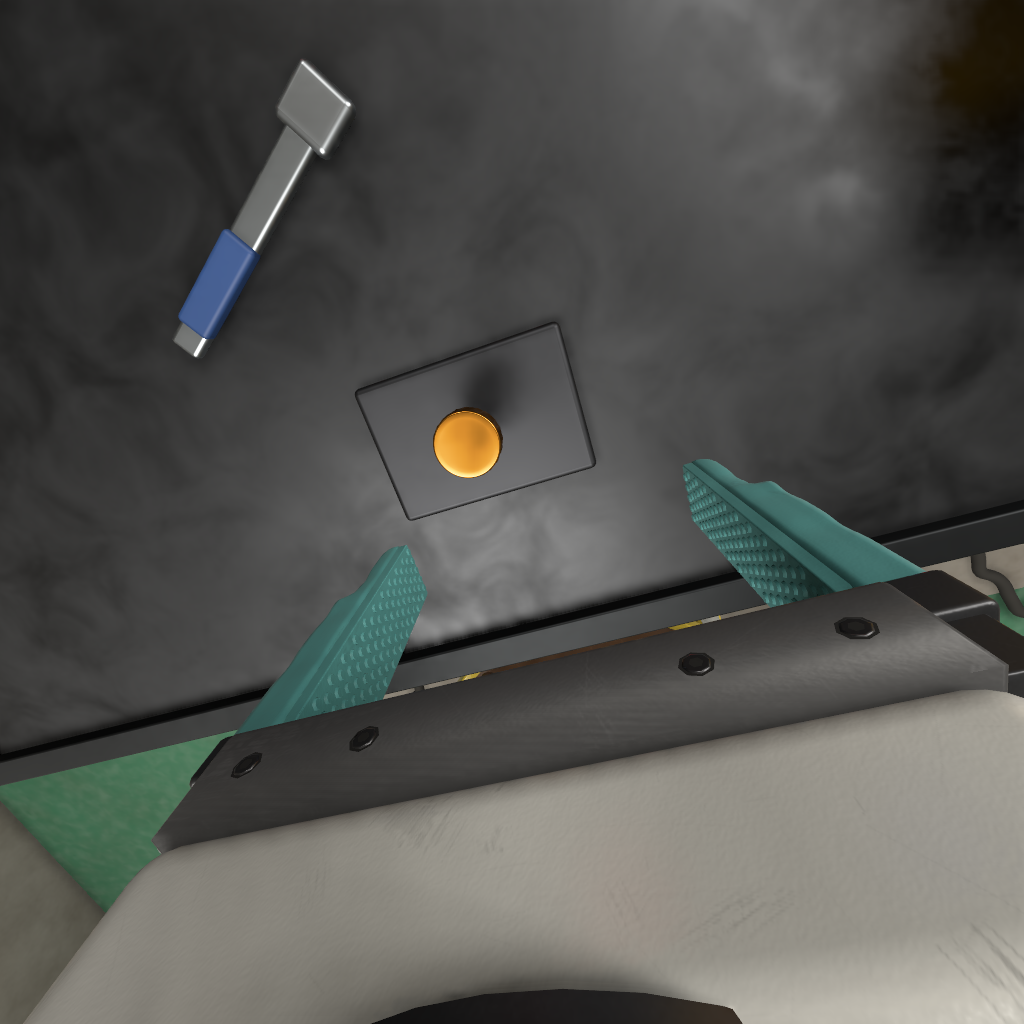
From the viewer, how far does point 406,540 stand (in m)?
0.322

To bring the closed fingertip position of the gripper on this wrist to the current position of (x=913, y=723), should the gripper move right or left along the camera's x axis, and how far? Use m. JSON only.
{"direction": "right", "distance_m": 0.026}

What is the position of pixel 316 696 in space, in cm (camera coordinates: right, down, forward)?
(-4.6, 4.4, 11.0)

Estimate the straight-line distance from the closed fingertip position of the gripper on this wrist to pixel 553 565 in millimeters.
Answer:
142

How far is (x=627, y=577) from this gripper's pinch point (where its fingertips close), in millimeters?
159

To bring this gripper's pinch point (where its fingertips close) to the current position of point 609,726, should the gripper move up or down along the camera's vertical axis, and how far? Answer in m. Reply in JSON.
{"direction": "down", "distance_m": 0.019}

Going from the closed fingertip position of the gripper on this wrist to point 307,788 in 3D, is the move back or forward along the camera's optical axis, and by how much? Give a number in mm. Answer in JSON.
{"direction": "back", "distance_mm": 120}

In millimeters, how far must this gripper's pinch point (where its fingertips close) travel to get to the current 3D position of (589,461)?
116

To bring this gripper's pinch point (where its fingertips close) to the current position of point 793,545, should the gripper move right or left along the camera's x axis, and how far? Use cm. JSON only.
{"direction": "right", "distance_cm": 4.8}

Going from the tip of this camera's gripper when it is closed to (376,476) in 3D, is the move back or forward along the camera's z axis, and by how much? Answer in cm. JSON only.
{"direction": "forward", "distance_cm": 12.2}

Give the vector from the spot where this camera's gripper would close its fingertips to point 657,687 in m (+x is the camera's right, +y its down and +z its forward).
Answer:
(0.006, 0.015, -0.123)

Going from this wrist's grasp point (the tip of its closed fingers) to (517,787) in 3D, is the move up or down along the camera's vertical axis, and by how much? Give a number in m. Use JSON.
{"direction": "down", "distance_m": 0.024}

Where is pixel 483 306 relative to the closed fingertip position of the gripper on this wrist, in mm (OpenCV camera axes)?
(-30, -127, 83)

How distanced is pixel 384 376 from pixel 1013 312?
0.357 m

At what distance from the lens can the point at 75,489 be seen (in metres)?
0.320

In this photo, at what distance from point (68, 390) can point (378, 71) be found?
0.266 m

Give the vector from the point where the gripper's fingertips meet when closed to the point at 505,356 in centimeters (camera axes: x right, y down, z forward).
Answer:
(-1.8, -9.8, 8.4)

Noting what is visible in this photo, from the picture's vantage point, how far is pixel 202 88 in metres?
0.238

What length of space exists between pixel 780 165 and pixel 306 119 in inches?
9.49

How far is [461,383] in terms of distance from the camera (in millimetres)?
276
